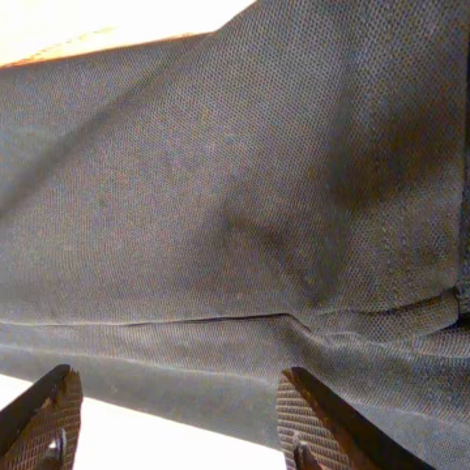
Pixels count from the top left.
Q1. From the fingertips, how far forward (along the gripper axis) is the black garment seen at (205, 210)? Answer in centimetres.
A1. 6.6

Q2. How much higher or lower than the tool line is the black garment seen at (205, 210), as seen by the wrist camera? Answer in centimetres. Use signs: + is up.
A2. 1.7

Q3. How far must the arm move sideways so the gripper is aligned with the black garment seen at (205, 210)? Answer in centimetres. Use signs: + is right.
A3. 0.9

